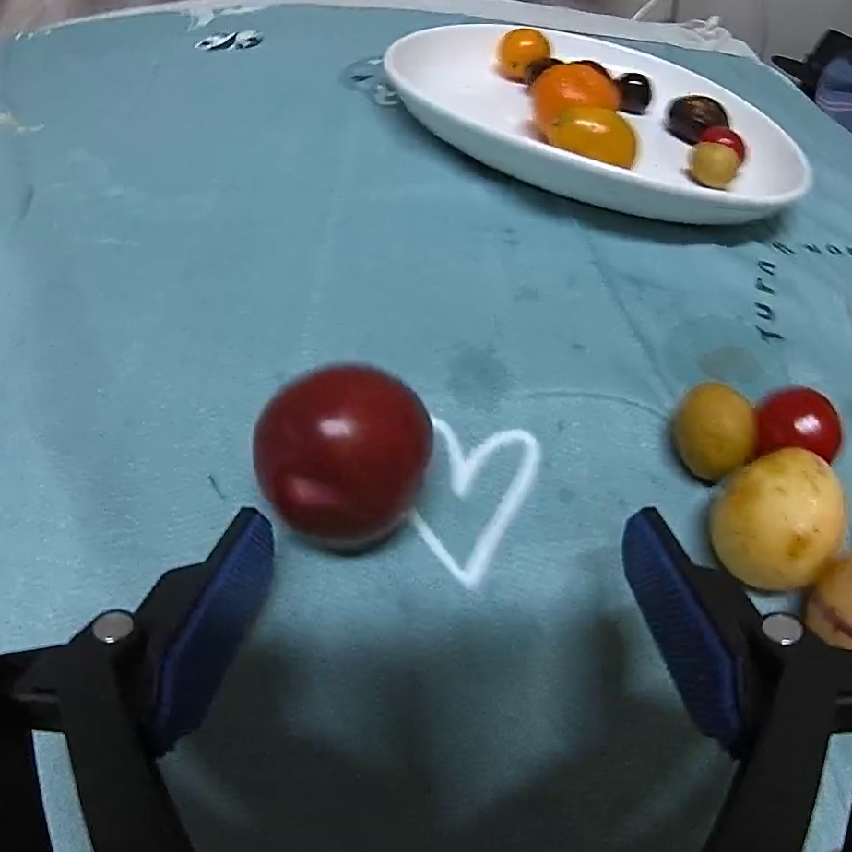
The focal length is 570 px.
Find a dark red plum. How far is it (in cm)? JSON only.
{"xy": [343, 455], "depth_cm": 11.3}
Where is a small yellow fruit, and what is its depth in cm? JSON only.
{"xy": [715, 430], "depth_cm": 14.5}
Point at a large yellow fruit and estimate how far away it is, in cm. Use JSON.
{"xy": [779, 517], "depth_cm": 11.6}
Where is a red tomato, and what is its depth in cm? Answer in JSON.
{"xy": [799, 425], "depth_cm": 14.4}
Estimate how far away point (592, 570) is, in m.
0.131
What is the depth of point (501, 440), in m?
0.156
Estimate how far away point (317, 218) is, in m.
0.217
